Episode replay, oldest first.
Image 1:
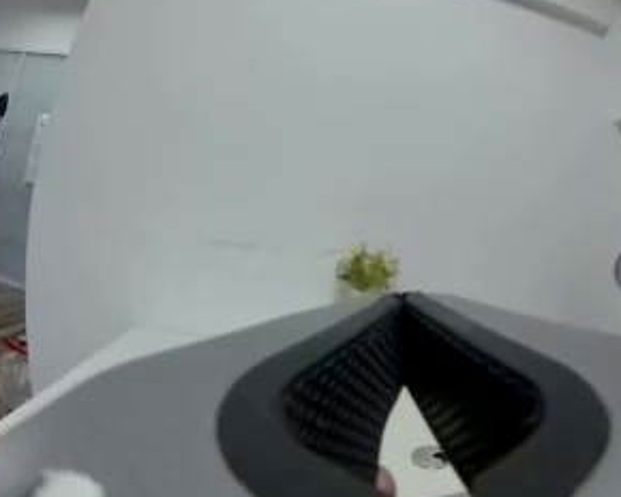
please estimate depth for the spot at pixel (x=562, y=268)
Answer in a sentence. In camera coordinates, the spot at pixel (x=562, y=268) has a depth of 103.4 cm.
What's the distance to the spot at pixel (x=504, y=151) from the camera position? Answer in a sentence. Along the camera's viewing axis, the spot at pixel (x=504, y=151) is 97.3 cm out.
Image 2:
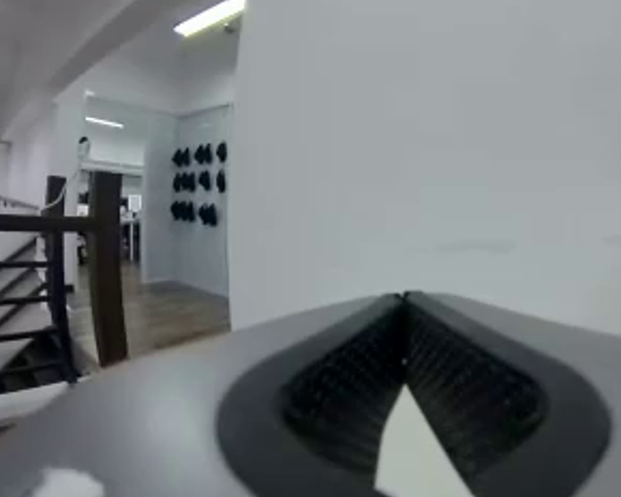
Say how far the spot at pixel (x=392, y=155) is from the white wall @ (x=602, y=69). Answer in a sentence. The white wall @ (x=602, y=69) lies at a distance from the spot at pixel (x=392, y=155) of about 47.0 cm.
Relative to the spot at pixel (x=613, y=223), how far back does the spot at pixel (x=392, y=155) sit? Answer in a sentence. Along the optical axis, the spot at pixel (x=392, y=155) is offset behind the spot at pixel (x=613, y=223) by 23.3 cm.
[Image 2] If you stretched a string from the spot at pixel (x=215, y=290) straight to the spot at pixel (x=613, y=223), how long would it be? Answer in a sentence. The distance separating the spot at pixel (x=215, y=290) and the spot at pixel (x=613, y=223) is roughly 396.0 cm.
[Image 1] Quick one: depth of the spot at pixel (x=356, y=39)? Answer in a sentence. The z-distance from the camera to the spot at pixel (x=356, y=39) is 91.6 cm.
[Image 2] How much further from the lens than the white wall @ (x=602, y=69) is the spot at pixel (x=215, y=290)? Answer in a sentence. Relative to the white wall @ (x=602, y=69), the spot at pixel (x=215, y=290) is further back by 362.3 cm.
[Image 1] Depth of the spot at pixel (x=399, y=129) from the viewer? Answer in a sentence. The spot at pixel (x=399, y=129) has a depth from the camera of 95.8 cm.
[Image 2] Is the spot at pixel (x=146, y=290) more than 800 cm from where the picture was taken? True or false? false
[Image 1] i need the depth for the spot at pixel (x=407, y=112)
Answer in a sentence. The distance from the camera to the spot at pixel (x=407, y=112) is 95.0 cm.
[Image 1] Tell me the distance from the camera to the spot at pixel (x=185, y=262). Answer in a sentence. Measured from the camera, the spot at pixel (x=185, y=262) is 99.6 cm away.
